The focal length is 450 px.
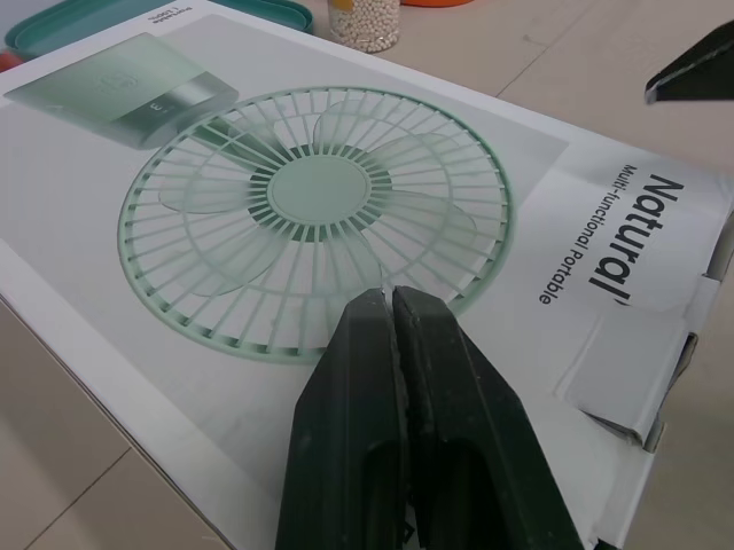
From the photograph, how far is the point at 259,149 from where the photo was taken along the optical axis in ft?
0.467

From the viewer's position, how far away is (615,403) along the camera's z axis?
9.0 centimetres

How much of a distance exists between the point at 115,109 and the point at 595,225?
16.0 centimetres

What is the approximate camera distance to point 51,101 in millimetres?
160

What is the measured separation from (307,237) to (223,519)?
0.223ft

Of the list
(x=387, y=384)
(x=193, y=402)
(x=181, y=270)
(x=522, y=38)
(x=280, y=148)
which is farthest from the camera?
(x=522, y=38)

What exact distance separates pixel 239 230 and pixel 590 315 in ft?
0.295

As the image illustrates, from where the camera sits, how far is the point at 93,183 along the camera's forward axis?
13.3 cm

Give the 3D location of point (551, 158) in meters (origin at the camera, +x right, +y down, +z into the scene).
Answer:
(0.055, -0.037, 0.137)

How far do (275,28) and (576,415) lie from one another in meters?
0.190

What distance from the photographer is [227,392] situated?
0.092m

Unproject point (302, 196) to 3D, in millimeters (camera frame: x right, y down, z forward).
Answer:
(-19, -23, 130)

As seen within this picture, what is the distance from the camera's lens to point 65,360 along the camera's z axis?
98mm

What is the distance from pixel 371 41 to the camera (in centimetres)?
35.2

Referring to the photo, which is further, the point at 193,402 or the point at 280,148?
the point at 280,148

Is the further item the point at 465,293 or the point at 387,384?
the point at 465,293

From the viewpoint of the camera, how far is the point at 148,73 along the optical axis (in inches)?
6.74

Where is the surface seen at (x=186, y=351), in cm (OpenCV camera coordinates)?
(-4.0, 1.6, 9.8)

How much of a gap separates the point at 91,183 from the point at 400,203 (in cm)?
9.2

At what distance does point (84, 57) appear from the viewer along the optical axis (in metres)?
0.179

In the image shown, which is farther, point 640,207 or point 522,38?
point 522,38

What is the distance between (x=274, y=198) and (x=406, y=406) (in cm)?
8.2

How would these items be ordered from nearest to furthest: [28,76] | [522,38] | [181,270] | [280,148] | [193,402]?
[193,402] < [181,270] < [280,148] < [28,76] < [522,38]
